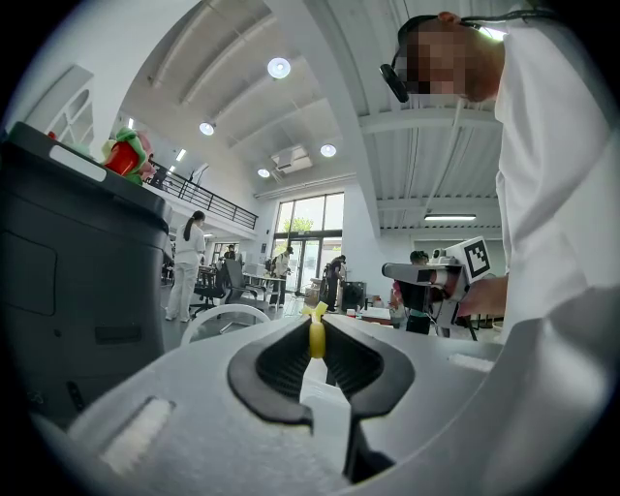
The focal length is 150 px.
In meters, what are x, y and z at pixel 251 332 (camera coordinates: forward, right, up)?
(0.072, -0.035, -0.049)

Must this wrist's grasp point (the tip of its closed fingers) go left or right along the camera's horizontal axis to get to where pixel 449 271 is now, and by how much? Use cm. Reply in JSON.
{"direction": "right", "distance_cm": 21.0}

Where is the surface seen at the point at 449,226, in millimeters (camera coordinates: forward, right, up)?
(3639, 4302, 605)

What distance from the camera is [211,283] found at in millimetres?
2158

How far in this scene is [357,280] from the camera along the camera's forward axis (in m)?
4.53

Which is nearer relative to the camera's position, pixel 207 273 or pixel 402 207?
pixel 207 273

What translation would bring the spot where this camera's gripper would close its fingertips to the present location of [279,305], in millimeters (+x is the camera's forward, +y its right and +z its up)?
(3414, -860, -1474)

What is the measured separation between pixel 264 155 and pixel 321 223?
3.57 meters

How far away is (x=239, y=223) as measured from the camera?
5932 millimetres

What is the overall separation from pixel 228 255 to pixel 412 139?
3.29m

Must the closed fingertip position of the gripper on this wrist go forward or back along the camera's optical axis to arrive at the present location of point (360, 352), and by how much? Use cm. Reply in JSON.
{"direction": "back", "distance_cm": 4.8}

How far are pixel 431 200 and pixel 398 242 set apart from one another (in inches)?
84.93

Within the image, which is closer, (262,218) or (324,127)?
(324,127)

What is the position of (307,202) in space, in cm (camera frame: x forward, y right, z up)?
(614.0, -23.9, 181.5)

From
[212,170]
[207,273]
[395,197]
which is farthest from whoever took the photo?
[212,170]

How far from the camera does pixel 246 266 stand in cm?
314.3

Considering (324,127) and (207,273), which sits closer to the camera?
(207,273)

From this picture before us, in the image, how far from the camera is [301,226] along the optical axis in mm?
5996

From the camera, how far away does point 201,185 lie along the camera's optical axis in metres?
4.45

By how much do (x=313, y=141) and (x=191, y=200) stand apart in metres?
4.75

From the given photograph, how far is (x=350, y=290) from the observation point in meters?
3.84

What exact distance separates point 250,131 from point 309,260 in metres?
5.15

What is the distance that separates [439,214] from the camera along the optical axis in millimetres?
2550

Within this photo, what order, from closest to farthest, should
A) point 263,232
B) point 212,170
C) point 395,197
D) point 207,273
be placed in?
point 207,273, point 395,197, point 212,170, point 263,232

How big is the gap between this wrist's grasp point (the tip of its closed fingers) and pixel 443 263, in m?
0.25

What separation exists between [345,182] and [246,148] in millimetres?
4091

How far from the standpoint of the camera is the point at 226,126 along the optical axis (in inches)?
150.30
